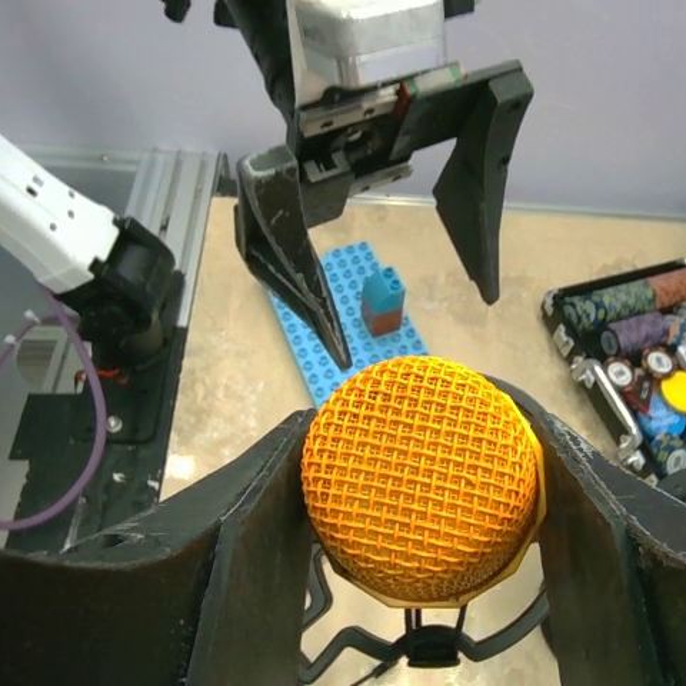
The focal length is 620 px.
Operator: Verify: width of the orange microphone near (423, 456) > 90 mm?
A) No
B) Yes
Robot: A
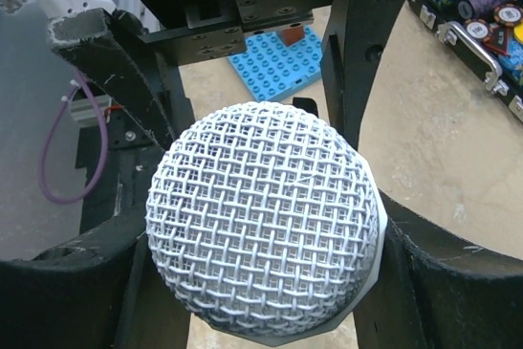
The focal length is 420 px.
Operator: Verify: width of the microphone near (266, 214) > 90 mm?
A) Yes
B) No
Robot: B
